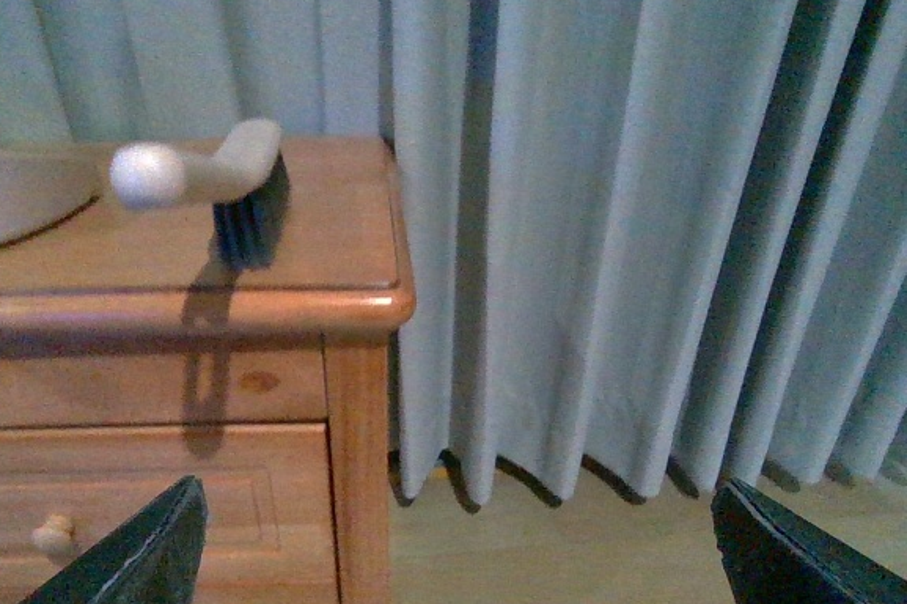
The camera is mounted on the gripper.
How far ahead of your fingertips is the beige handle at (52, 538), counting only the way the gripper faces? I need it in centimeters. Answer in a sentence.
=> The axial distance from the jaws to the beige handle at (52, 538) is 22.5 centimetres.
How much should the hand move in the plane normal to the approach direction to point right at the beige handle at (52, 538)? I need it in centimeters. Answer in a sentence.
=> The end effector points straight at the beige handle at (52, 538) after shifting 24.5 centimetres left and 24.2 centimetres down.
